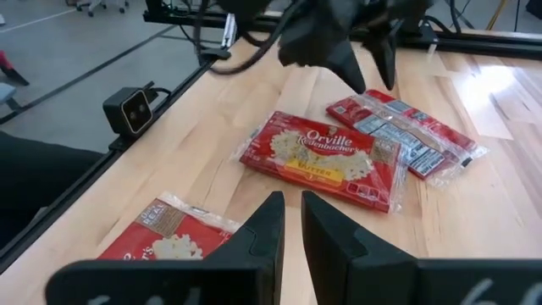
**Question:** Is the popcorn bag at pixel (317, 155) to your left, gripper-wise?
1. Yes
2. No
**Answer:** 2. No

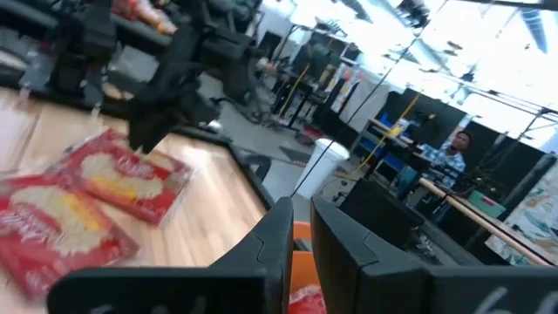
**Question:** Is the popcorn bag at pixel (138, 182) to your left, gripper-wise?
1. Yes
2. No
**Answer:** 1. Yes

